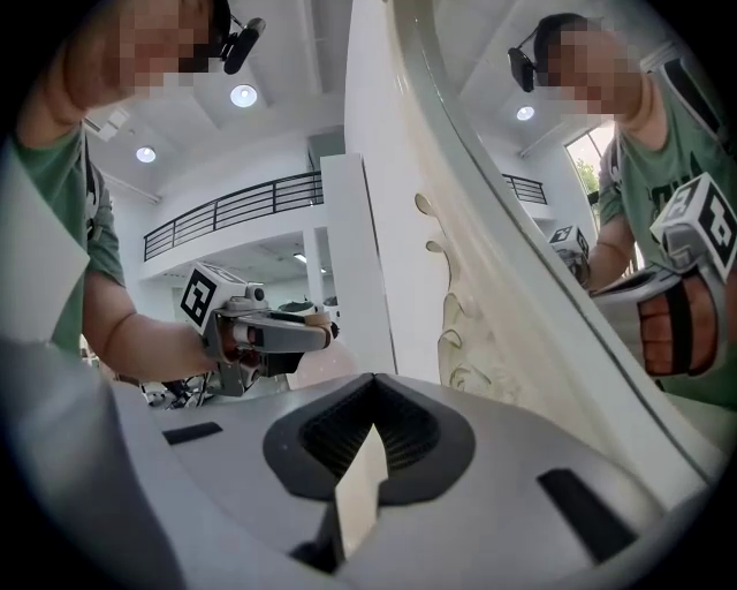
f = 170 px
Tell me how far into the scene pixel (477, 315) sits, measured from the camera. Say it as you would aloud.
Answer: fourteen centimetres
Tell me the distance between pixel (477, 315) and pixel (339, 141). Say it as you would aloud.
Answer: four hundred ninety centimetres
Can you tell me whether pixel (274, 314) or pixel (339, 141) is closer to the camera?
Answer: pixel (274, 314)
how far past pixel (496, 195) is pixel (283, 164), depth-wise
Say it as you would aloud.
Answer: three hundred one centimetres
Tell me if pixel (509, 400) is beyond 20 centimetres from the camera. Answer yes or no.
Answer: no
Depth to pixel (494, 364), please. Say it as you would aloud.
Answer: twelve centimetres
